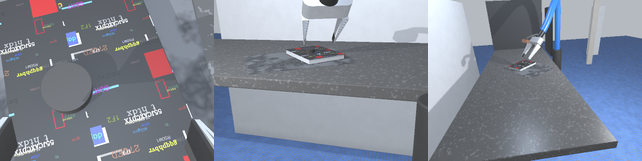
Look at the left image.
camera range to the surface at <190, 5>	18.8 centimeters
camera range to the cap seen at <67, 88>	13.5 centimeters
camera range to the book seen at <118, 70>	15.2 centimeters
